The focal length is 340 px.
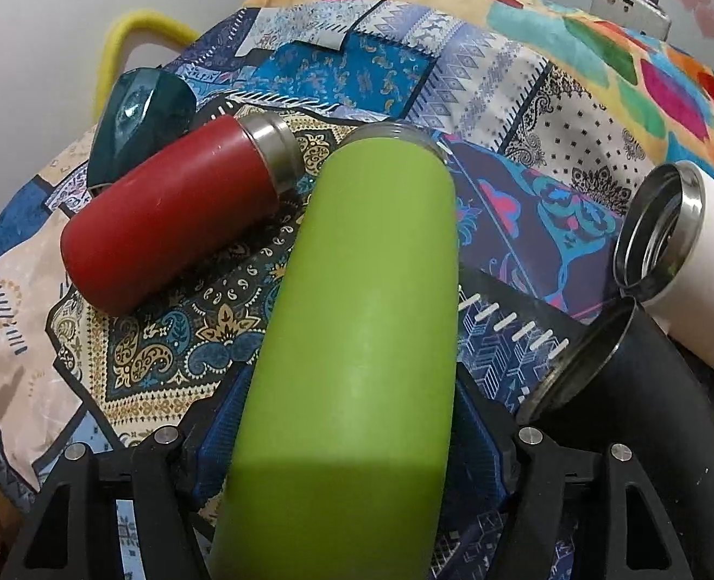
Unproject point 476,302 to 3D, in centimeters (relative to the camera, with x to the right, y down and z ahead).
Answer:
(5.5, 0.6, 14.8)

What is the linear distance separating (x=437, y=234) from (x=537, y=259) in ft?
0.26

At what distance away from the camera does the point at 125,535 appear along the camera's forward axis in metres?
0.09

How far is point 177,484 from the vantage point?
2.30 inches

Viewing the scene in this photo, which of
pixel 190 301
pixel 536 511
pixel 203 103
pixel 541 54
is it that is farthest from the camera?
pixel 541 54

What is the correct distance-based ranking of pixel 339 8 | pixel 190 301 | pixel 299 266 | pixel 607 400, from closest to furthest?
pixel 607 400, pixel 299 266, pixel 190 301, pixel 339 8

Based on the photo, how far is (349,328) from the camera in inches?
3.49

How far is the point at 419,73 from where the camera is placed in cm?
31.7

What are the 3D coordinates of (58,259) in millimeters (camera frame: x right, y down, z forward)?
(-220, -22, 174)

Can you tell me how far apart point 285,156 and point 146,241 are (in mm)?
74

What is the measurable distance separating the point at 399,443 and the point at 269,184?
0.393 ft

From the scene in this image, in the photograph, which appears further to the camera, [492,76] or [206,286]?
[492,76]

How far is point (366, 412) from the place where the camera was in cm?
7.6

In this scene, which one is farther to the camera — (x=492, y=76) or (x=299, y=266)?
(x=492, y=76)

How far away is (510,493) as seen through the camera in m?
0.06

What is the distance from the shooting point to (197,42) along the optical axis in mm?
474

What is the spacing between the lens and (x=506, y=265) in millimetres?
157

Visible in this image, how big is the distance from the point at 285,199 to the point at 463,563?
19.7 cm

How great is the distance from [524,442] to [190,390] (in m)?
0.13

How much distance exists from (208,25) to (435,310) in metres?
1.51

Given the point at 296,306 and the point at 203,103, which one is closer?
the point at 296,306

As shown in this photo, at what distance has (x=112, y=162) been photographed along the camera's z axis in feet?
0.50

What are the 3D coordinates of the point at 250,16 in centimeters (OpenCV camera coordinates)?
(-18.9, -50.0, 43.8)
